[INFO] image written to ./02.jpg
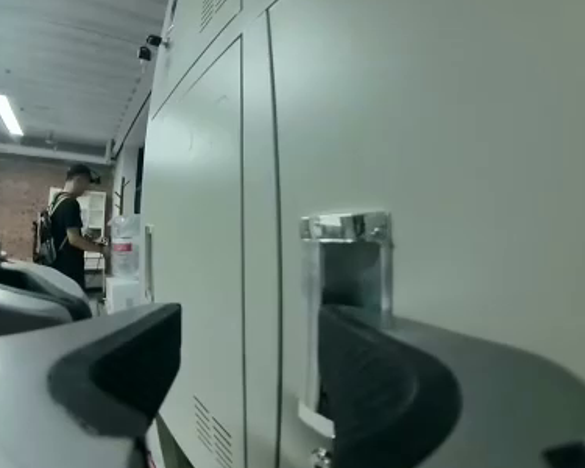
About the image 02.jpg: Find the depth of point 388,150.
8.4 centimetres, roughly.

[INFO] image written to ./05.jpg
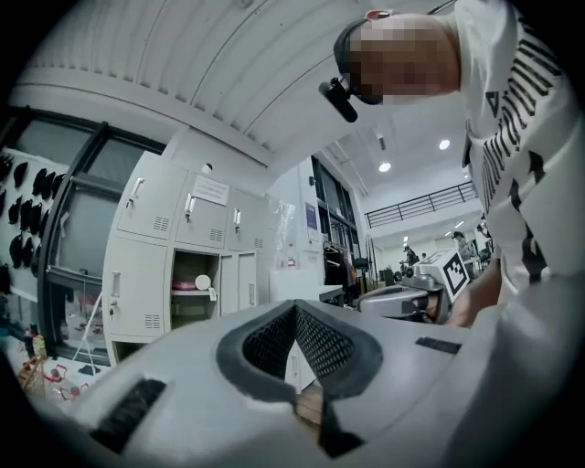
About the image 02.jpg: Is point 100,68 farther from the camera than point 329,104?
yes

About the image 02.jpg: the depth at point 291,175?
Around 11.8 centimetres.

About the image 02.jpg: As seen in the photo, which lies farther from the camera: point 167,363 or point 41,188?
Point 41,188 is the more distant one.

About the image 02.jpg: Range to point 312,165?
The depth is 10.9 centimetres.

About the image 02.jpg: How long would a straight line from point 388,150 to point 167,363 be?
About 11.4 centimetres apart.

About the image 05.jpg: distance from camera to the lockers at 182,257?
Its depth is about 83.1 centimetres.

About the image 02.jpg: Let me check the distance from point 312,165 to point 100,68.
That's roughly 290.3 centimetres.

